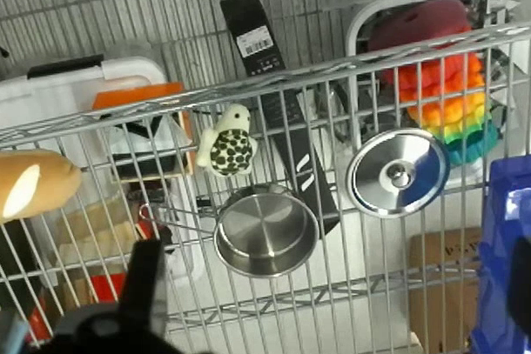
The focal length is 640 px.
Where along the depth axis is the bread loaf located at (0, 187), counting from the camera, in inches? Depth: 21 inches.
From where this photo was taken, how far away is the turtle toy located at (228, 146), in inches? I'd estimate 22 inches.
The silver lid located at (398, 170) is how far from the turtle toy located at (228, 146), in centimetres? About 18 centimetres apart.
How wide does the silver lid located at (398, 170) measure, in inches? 4 inches, roughly.
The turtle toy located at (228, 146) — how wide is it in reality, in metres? roughly 0.05 metres
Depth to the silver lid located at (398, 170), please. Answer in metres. It's roughly 0.62 metres from the lens.
